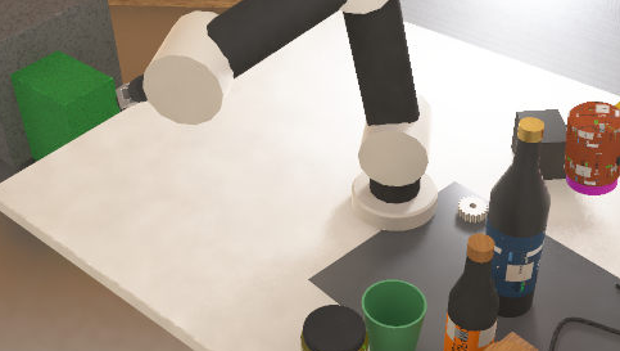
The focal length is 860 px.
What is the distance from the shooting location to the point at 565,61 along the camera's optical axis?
1.66m

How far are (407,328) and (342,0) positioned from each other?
0.42 metres

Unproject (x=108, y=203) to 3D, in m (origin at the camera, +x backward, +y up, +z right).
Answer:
(-1.415, -0.047, -0.334)

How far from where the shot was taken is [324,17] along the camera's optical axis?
111.7 centimetres

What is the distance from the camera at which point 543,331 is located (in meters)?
1.19

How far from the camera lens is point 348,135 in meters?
1.55

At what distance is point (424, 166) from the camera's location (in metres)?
1.27

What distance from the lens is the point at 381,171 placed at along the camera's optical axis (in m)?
1.29

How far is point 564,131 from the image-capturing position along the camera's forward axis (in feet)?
4.62

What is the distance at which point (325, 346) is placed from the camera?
1.04 meters

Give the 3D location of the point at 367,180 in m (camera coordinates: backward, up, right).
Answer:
(-1.389, -0.008, 0.093)

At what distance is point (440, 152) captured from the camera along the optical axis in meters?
1.50

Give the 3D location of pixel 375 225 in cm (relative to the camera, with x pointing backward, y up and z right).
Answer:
(-134.6, -7.8, 10.2)
